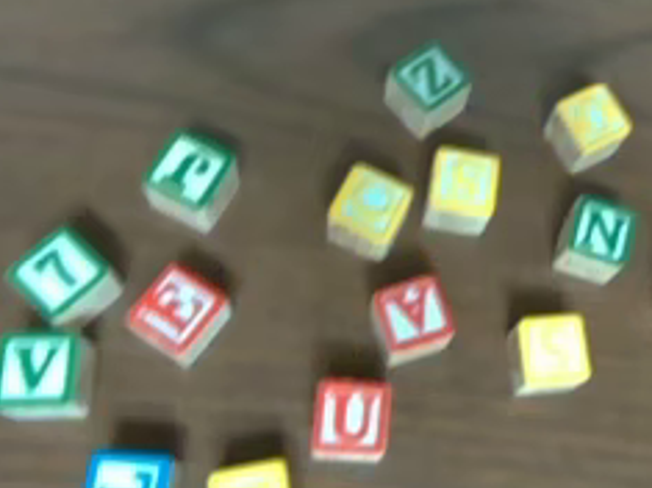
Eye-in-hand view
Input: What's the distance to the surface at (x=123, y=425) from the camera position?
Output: Close to 16.4 in.
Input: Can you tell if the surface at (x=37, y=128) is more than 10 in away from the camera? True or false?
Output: true
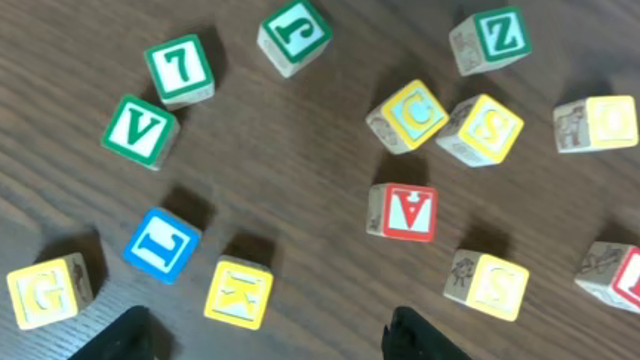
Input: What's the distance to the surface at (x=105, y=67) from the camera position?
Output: Close to 10.6 in.
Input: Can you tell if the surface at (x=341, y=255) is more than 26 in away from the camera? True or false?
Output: false
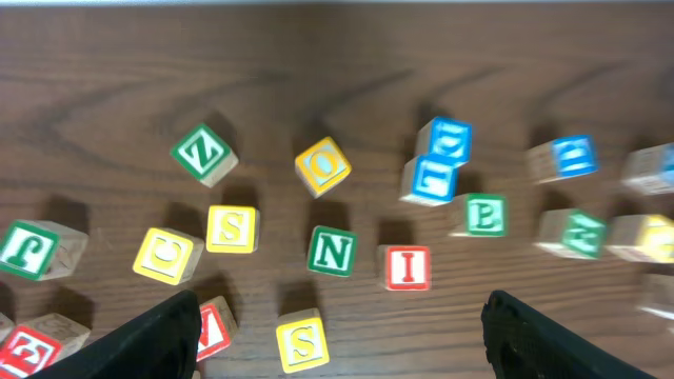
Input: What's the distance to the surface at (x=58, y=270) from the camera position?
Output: Close to 8.7 in.
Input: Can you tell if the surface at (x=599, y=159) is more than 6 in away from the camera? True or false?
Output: true
